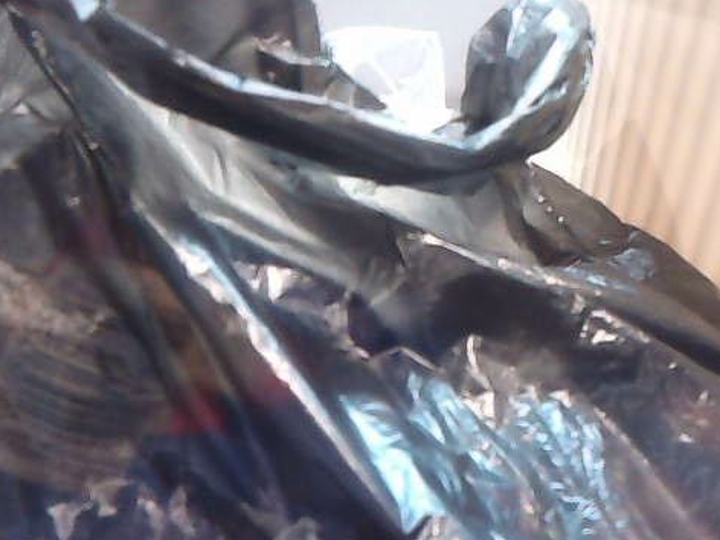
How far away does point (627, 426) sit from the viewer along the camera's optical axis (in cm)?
14.2

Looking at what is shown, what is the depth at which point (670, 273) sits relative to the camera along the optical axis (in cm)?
18.6

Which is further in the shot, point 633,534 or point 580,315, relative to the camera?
point 580,315

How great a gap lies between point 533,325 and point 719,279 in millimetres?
94

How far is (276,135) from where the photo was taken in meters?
0.140

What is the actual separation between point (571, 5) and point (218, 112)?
3.82 inches

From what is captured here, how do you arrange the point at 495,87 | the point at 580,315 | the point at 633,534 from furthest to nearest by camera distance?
the point at 495,87, the point at 580,315, the point at 633,534

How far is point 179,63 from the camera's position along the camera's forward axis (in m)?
0.135

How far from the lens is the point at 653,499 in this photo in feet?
0.421

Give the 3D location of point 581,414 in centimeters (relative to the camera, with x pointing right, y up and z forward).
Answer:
(4.6, -3.0, 14.0)

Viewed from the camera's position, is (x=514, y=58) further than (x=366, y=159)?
Yes

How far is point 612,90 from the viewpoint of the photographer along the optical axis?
222 mm

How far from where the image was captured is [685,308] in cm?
16.9

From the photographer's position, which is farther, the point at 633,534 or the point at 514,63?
the point at 514,63

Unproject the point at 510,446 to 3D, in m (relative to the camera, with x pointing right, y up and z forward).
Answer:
(0.030, -0.035, 0.135)

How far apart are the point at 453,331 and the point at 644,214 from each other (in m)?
0.107

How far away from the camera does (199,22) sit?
15.0cm

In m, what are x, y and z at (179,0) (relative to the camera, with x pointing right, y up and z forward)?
(-0.037, 0.056, 0.148)

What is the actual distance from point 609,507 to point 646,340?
0.131ft

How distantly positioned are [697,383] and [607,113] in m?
0.112

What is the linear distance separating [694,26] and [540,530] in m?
0.141

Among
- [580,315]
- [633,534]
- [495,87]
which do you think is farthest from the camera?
[495,87]

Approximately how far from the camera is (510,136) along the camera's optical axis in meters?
0.146
